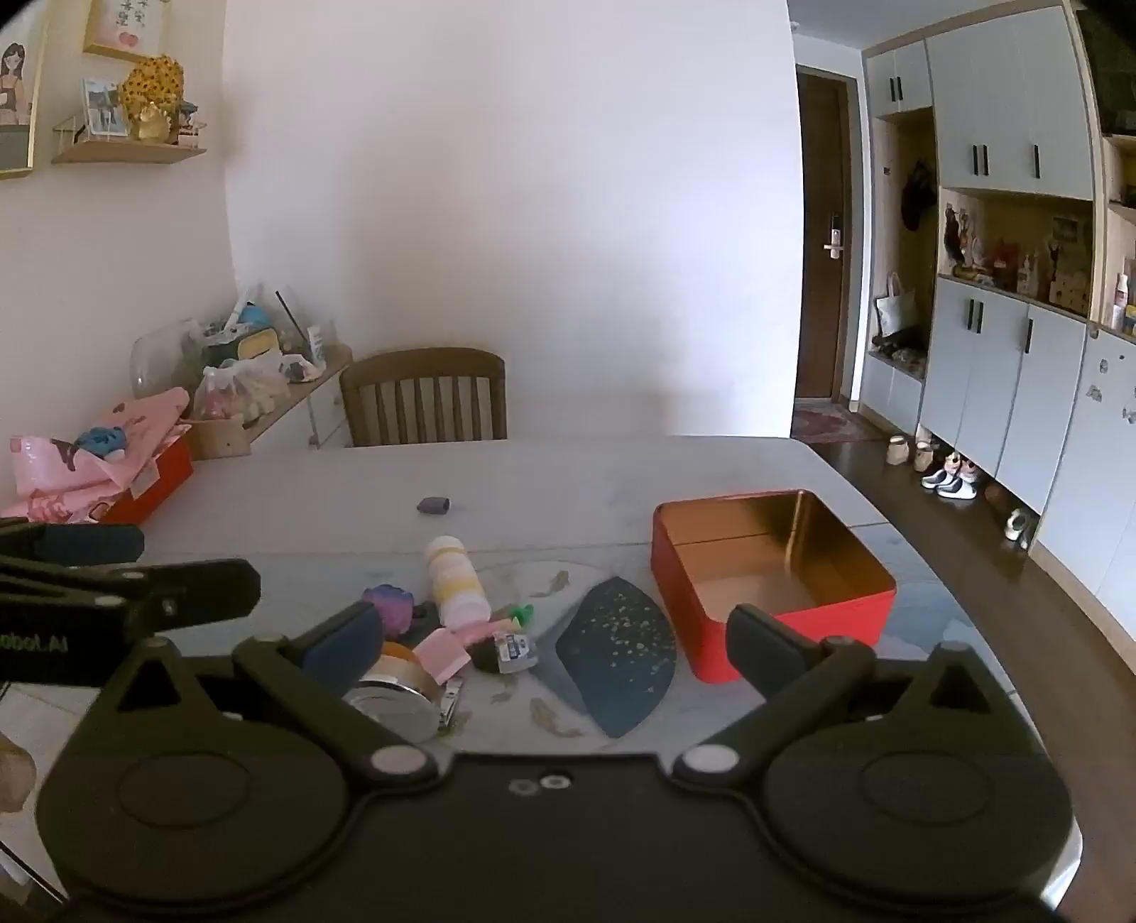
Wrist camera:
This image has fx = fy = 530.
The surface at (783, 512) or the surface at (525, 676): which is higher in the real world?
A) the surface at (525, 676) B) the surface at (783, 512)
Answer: B
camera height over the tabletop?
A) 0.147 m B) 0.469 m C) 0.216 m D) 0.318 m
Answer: D
